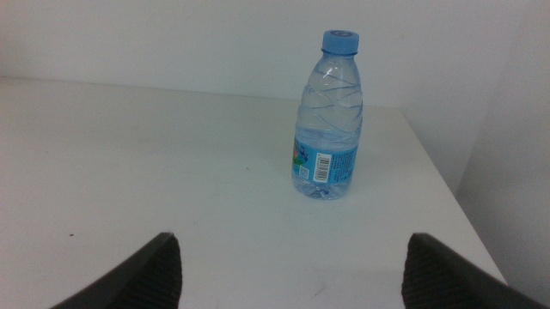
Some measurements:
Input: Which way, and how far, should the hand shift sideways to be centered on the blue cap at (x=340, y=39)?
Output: For the blue cap at (x=340, y=39): 0.051 m right.
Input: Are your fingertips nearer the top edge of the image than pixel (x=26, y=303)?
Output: Yep.
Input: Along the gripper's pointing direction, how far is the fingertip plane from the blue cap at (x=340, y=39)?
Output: Looks like 0.261 m.
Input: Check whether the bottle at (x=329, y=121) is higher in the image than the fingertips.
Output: Yep.
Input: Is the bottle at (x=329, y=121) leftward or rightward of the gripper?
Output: Right, I think.
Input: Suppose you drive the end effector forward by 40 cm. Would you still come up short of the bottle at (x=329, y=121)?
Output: Nope
